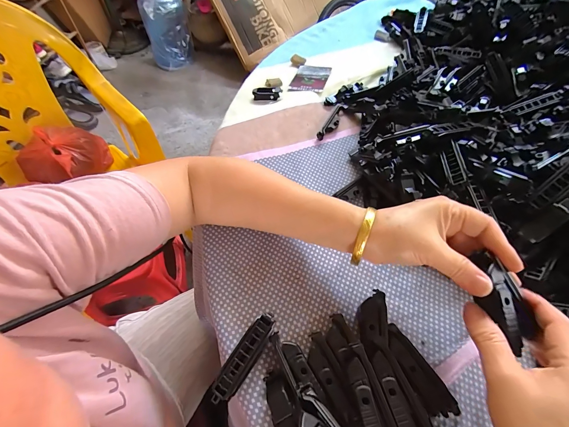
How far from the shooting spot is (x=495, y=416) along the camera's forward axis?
17.4cm

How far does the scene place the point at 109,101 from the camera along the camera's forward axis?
79.2cm

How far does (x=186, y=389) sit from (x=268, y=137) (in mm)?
442

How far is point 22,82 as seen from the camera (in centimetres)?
84.1

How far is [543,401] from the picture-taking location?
163mm

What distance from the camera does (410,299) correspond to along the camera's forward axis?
0.29 metres

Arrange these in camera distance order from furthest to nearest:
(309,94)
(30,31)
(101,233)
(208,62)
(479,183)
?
1. (208,62)
2. (30,31)
3. (309,94)
4. (479,183)
5. (101,233)

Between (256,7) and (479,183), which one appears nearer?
(479,183)

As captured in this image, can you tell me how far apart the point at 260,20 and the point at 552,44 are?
73.16 inches

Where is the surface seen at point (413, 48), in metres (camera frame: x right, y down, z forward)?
(0.244, -0.312, 0.523)

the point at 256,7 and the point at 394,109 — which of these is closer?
the point at 394,109

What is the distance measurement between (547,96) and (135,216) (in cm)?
53.6

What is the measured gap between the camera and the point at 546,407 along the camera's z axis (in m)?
0.16

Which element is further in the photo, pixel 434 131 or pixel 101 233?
pixel 434 131

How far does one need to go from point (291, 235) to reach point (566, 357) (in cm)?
21.7

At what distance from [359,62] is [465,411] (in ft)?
1.78

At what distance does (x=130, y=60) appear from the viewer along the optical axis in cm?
220.1

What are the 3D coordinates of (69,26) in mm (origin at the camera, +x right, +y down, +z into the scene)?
(-1429, -1244, 1833)

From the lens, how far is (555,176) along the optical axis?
271 millimetres

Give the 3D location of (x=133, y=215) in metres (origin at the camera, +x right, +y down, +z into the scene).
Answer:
(-0.130, 0.002, 0.238)

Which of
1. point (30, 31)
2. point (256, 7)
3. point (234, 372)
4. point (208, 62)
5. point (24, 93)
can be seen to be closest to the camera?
point (234, 372)

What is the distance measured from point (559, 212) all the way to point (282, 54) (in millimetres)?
497

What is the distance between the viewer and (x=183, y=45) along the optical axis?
203.2 centimetres
